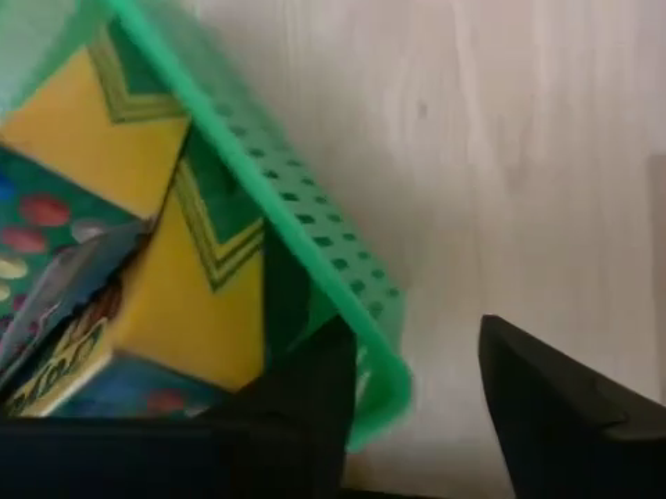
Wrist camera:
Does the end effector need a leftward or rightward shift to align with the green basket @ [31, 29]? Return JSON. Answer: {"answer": "left"}
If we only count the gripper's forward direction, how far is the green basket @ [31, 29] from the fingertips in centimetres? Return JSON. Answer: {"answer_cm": 9}
